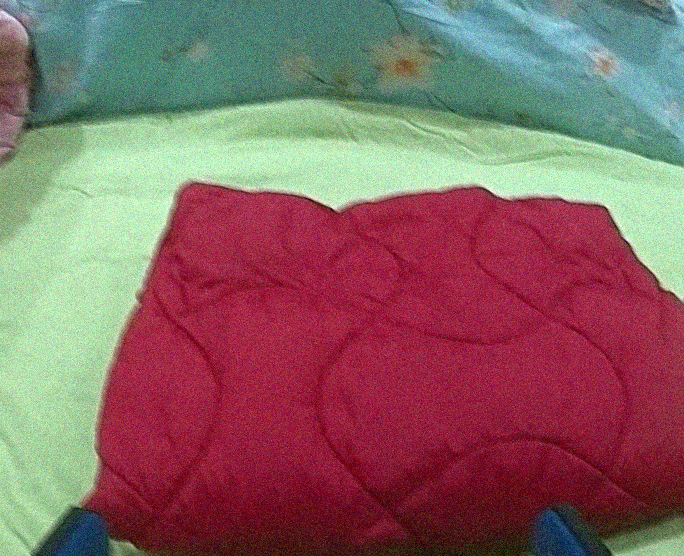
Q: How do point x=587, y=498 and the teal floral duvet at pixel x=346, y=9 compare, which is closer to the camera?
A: point x=587, y=498
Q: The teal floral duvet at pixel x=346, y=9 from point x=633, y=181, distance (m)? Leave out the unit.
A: 0.506
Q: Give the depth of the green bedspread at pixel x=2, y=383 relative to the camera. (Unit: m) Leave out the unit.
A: 0.377
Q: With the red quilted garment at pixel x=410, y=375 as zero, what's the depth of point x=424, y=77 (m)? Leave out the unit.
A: 0.393
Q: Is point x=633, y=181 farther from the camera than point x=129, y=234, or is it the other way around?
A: point x=633, y=181
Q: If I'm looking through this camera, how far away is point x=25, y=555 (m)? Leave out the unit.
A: 0.261
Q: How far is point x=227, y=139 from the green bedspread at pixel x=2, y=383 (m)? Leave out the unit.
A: 0.443
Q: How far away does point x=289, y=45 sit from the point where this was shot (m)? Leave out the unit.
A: 0.659
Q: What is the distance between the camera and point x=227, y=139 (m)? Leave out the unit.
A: 0.684
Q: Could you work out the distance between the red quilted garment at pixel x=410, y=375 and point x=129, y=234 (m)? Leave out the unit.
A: 0.387
